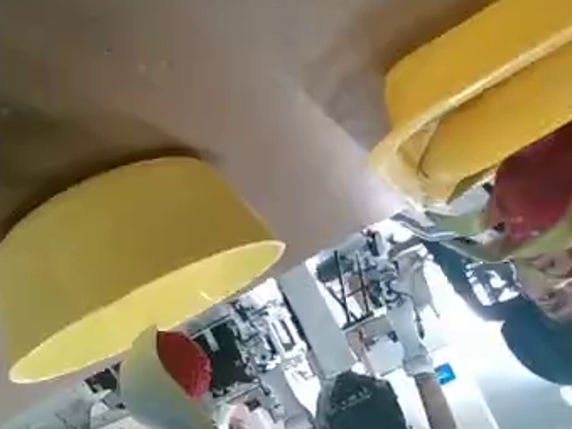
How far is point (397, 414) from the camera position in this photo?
6.815 feet

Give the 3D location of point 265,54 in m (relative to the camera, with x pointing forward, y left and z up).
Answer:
(0.215, 0.007, 0.050)

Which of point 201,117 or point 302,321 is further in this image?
point 302,321

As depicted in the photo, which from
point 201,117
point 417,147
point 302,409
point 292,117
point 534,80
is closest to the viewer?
point 201,117

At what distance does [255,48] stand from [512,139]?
6.80 inches

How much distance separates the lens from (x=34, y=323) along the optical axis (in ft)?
0.693

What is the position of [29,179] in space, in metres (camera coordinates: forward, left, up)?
(0.212, 0.083, 0.011)

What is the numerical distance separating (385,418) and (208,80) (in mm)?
2014

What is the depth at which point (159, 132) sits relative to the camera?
0.227 m

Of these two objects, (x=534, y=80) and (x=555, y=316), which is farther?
(x=555, y=316)

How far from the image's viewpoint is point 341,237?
2.044ft

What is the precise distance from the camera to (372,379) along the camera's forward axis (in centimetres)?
212.0

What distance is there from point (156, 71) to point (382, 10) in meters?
0.082

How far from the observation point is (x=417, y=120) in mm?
251

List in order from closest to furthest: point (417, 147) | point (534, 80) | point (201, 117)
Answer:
point (201, 117)
point (534, 80)
point (417, 147)

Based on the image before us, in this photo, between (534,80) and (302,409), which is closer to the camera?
(534,80)

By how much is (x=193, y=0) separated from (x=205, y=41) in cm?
2.1

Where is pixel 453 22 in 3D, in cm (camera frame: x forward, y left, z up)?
(26.5, -6.5, 7.4)

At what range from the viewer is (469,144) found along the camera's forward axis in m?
0.340

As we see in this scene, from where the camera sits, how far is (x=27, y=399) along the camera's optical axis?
0.642 metres

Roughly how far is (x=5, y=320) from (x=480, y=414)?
6.463m

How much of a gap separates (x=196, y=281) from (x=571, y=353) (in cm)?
109.8

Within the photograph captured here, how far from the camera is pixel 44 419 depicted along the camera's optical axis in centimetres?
264.6
